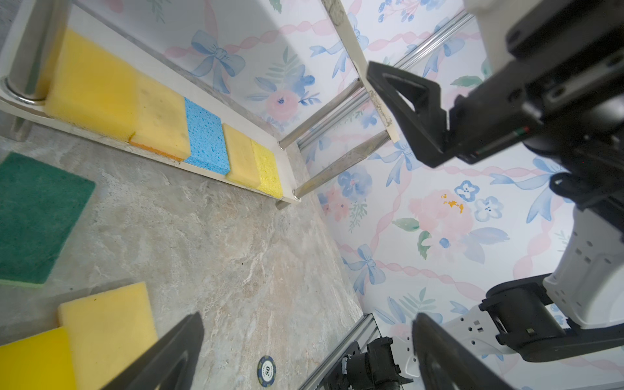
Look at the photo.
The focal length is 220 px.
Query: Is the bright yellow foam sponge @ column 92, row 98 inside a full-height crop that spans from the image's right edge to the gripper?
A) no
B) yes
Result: A)
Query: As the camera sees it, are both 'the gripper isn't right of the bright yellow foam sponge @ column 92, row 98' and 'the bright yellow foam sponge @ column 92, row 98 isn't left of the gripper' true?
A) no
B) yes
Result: A)
